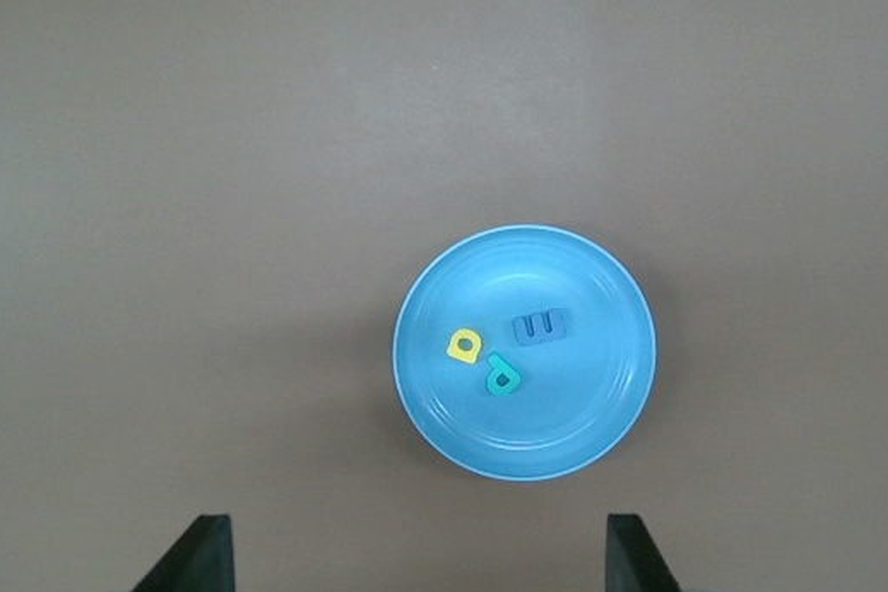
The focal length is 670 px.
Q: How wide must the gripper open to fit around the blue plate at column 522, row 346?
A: 0.195 metres
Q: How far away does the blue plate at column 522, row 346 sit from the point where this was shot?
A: 0.514 metres
